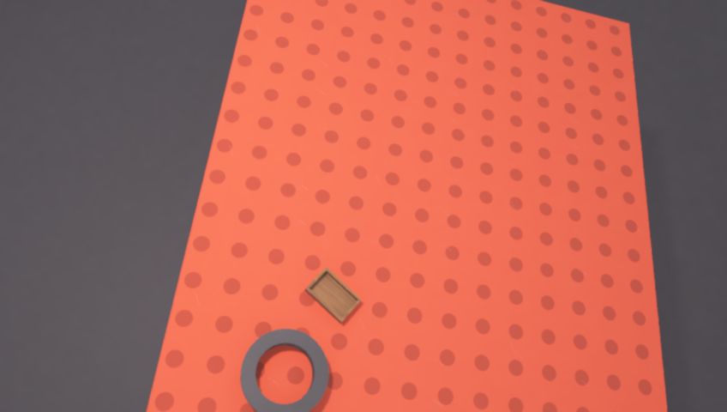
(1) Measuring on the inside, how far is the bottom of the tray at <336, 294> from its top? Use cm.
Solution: 1.0 cm
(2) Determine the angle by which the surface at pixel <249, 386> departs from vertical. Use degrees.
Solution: 90 deg
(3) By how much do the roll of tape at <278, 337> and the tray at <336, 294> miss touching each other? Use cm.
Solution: 4.5 cm
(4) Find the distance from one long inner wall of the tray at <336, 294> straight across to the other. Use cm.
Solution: 3.6 cm
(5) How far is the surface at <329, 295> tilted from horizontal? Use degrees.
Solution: 0 deg
